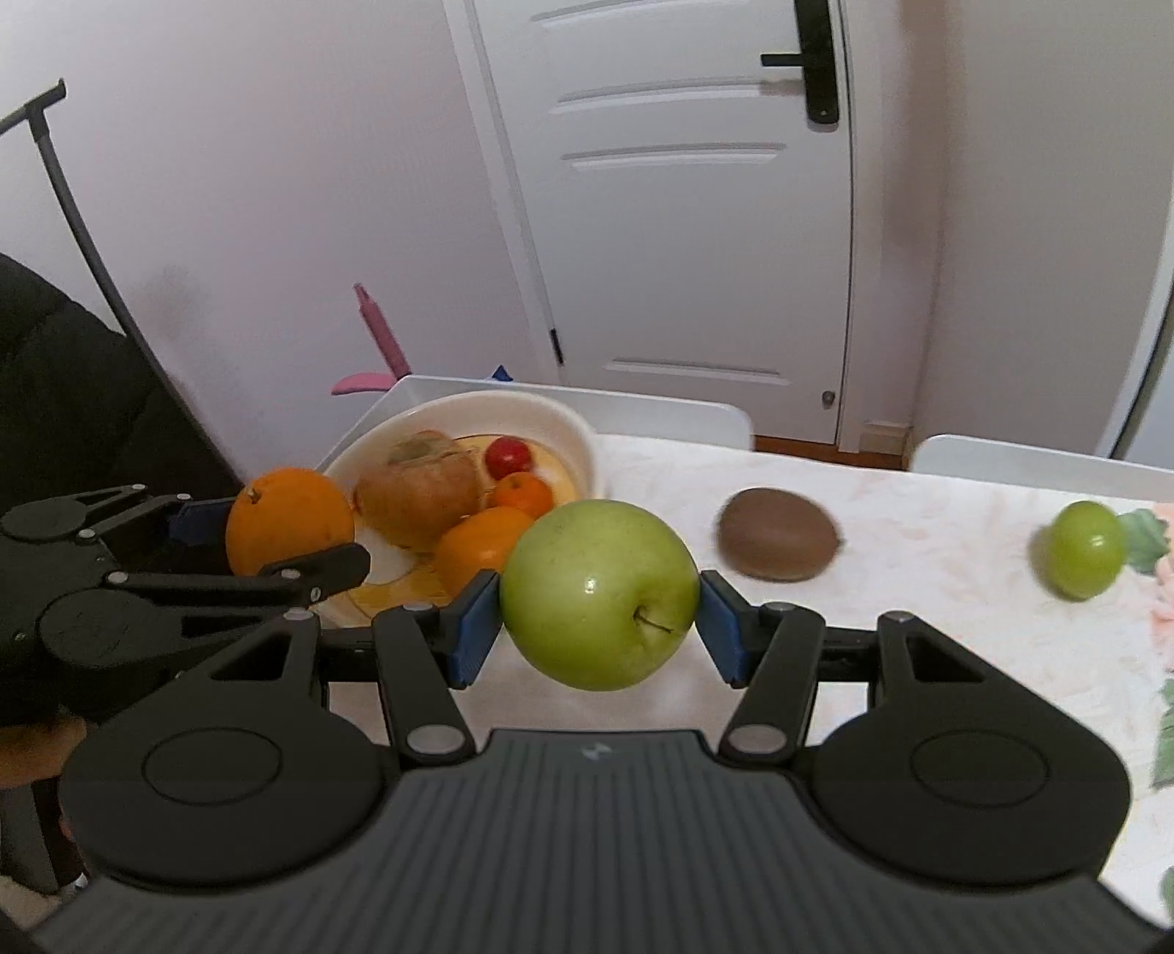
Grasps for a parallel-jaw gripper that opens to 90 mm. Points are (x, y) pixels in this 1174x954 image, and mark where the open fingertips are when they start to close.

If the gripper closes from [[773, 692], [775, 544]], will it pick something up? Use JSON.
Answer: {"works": false, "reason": "finger_hits_object"}

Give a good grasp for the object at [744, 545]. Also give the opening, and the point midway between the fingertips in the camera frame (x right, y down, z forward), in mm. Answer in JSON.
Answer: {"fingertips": [[701, 539], [853, 546]], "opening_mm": 81, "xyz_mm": [96, 45, 272]}

